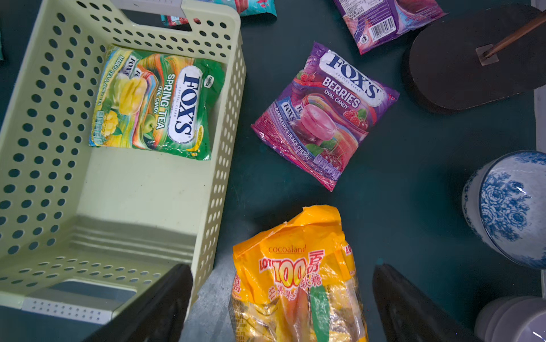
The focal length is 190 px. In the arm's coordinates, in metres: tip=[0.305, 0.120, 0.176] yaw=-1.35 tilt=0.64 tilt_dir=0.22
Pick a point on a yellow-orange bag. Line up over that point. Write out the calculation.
Yellow-orange bag: at (294, 291)
Where the gripper would land: (279, 236)
Gap right in the picture ≈ 0.016 m
Gap up in the picture ≈ -0.052 m
Picture right, in the arm's axes = (cos(yaw), sin(yaw)) = (cos(-1.35), sin(-1.35)) = (0.219, -0.976)
Picture up, in the arm's axes = (-sin(yaw), cos(yaw)) = (0.976, 0.219)
Move = gap right · picture right + gap up · picture up = 0.016 · (0.219, -0.976) + (-0.052) · (0.976, 0.219) = (-0.047, -0.027) m
Target = tip + move = (0.305, 0.120) + (-0.047, -0.027) = (0.258, 0.093) m
Length of the move = √((-0.047)² + (-0.027)²) = 0.054 m
Lined up to begin with (within 0.02 m)? 0.054 ≥ 0.02, so no
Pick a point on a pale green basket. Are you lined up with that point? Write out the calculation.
Pale green basket: at (107, 214)
Where the gripper would land: (279, 236)
Gap right in the picture ≈ -0.232 m
Gap up in the picture ≈ 0.018 m
Picture right, in the arm's axes = (cos(yaw), sin(yaw)) = (cos(-1.35), sin(-1.35)) = (0.219, -0.976)
Picture up, in the arm's axes = (-sin(yaw), cos(yaw)) = (0.976, 0.219)
Move = gap right · picture right + gap up · picture up = -0.232 · (0.219, -0.976) + 0.018 · (0.976, 0.219) = (-0.033, 0.230) m
Target = tip + move = (0.305, 0.120) + (-0.033, 0.230) = (0.272, 0.350) m
Length of the move = √((-0.033)² + 0.230²) = 0.232 m
Lined up (within 0.02 m)? 0.232 ≥ 0.02, so no
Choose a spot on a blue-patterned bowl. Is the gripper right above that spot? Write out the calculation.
Blue-patterned bowl: at (505, 189)
Where the gripper would land: (279, 236)
Gap right in the picture ≈ 0.270 m
Gap up in the picture ≈ 0.050 m
Picture right, in the arm's axes = (cos(yaw), sin(yaw)) = (cos(-1.35), sin(-1.35)) = (0.219, -0.976)
Picture up, in the arm's axes = (-sin(yaw), cos(yaw)) = (0.976, 0.219)
Move = gap right · picture right + gap up · picture up = 0.270 · (0.219, -0.976) + 0.050 · (0.976, 0.219) = (0.108, -0.253) m
Target = tip + move = (0.305, 0.120) + (0.108, -0.253) = (0.413, -0.133) m
Length of the move = √(0.108² + (-0.253)²) = 0.275 m
Lined up (within 0.02 m)? 0.275 ≥ 0.02, so no
